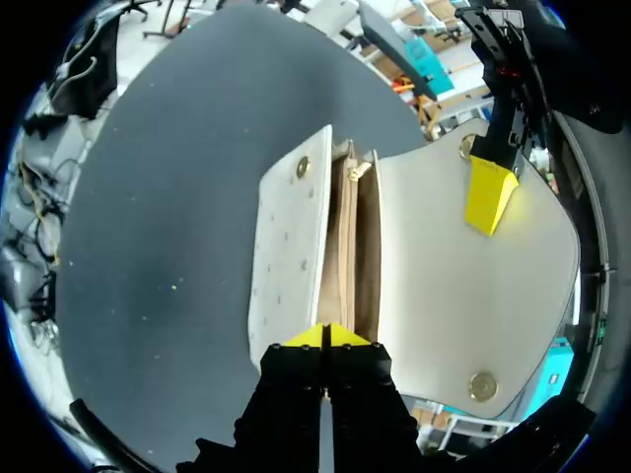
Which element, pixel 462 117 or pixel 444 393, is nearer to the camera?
pixel 444 393

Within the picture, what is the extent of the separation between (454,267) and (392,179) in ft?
0.266

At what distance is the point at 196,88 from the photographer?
6.47 inches

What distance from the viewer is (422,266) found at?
0.434 ft

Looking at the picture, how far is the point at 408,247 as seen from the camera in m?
0.141

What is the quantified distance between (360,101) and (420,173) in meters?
0.344

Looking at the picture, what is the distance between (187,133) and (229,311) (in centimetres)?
19.4

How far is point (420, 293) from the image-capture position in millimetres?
131

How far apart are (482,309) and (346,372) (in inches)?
3.61

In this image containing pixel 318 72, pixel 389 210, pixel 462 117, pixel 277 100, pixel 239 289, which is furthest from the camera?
pixel 462 117

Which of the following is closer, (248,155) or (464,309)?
(464,309)

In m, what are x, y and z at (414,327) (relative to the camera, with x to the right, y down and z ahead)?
(0.062, 0.058, 0.130)

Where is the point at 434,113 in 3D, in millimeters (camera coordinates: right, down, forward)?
(1699, -2069, 2499)

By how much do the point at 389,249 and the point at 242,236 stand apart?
14.3cm

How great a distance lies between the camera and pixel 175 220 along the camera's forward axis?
0.517ft

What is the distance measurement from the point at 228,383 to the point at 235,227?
0.552ft

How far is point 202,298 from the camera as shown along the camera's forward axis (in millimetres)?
169

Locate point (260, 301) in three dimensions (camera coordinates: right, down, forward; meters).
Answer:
(-0.057, 0.049, 0.171)

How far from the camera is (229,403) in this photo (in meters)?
0.162

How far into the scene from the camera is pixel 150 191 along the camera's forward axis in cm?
14.1

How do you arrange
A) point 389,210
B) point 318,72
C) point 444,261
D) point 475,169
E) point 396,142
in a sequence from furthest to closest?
1. point 396,142
2. point 318,72
3. point 389,210
4. point 444,261
5. point 475,169

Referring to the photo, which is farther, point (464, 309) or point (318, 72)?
point (318, 72)

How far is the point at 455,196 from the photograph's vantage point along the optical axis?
0.113 meters
